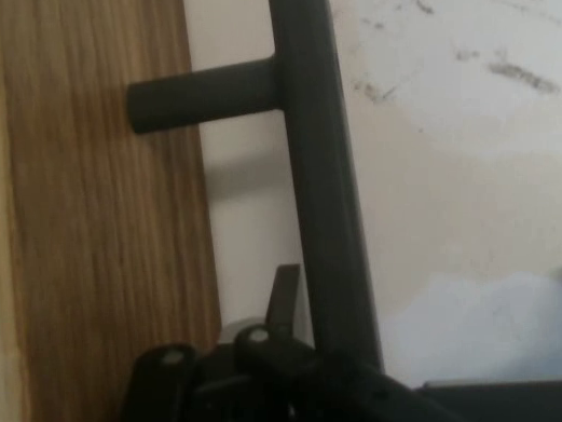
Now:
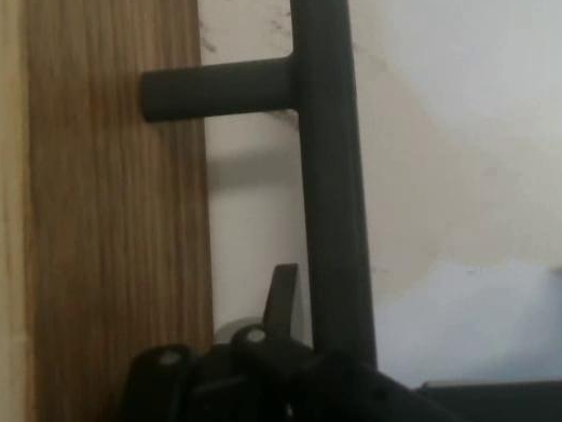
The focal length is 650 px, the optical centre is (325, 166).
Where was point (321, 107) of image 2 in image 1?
moved
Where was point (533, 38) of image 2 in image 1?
out of view
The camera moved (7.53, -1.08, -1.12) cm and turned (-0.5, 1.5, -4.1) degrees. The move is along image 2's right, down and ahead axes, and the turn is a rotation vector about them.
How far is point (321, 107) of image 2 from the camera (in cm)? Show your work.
Match in image 1: it moved, so can't triangulate
Estimated depth ≈ 15.6 cm
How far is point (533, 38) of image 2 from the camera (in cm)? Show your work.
Match in image 1: out of view, so can't triangulate
Estimated depth ≈ 22.1 cm
